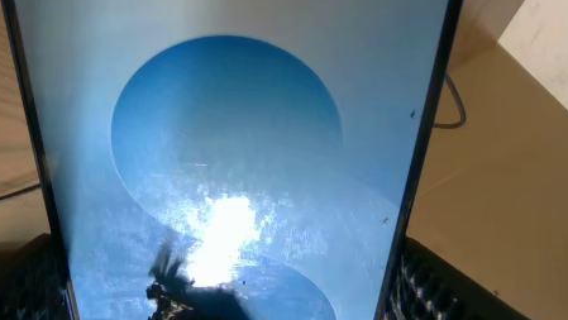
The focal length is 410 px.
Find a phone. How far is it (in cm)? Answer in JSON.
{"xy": [232, 12], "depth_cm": 6.5}
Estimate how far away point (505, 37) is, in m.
0.762
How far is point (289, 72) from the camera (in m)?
0.069
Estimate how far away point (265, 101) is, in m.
0.071
